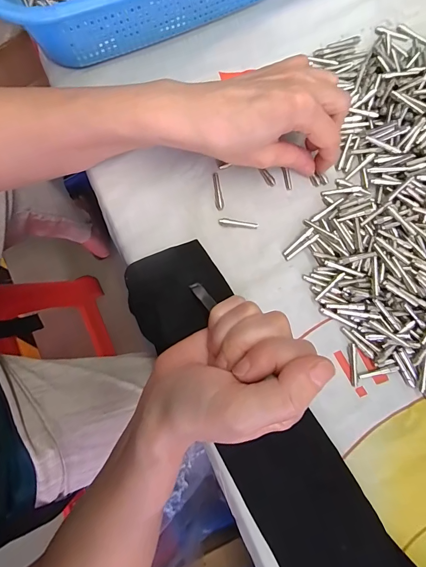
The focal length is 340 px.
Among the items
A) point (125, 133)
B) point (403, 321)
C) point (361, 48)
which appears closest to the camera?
point (125, 133)

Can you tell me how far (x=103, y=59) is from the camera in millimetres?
262

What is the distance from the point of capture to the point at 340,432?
0.795ft

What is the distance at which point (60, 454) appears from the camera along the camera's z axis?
1.439ft

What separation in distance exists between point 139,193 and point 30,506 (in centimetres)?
38.0

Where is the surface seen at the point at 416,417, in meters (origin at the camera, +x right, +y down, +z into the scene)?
(0.142, 0.091, 0.243)

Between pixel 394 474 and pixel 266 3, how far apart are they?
38.2 cm

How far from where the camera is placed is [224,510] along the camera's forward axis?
33.26 inches

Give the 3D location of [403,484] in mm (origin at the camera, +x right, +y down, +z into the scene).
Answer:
(129, 132, 240)

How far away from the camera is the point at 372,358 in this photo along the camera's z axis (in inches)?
9.57

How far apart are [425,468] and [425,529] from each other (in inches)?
1.44

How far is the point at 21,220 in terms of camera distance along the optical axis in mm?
665

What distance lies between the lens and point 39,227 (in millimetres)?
752

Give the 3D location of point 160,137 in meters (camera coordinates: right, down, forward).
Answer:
(-0.033, -0.094, 0.211)

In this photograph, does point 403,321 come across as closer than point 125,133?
No

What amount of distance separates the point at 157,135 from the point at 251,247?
4.08 inches

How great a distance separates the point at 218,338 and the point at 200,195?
0.383ft

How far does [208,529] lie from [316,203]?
0.814 meters

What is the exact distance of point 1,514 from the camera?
0.380 metres

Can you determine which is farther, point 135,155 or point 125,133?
point 135,155

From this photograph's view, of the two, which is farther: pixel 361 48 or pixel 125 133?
pixel 361 48

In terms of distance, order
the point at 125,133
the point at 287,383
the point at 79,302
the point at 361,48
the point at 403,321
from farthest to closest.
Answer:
the point at 79,302, the point at 361,48, the point at 403,321, the point at 125,133, the point at 287,383

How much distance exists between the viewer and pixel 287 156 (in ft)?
0.768
